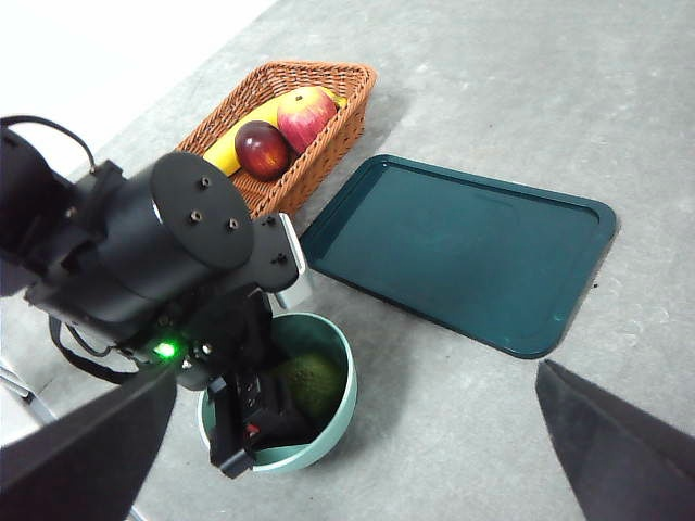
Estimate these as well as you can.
Q1. Need the left-right offset of the dark teal tray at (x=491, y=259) wrt the fingertips. I need it in centimeters. Answer in JSON. Count right as positive.
A1. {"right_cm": 11.7}

Q2. Quick one: depth of the dark teal tray? I need it in centimeters. Answer in JSON.
A2. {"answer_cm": 42.5}

